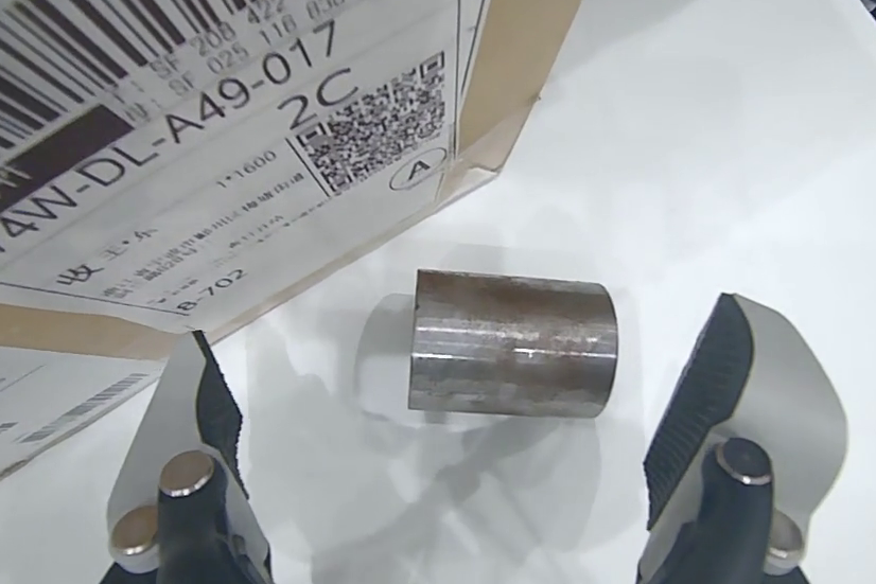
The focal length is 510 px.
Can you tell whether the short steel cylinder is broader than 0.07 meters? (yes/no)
No
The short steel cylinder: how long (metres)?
0.051 meters
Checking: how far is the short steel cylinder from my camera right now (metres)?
0.125 meters
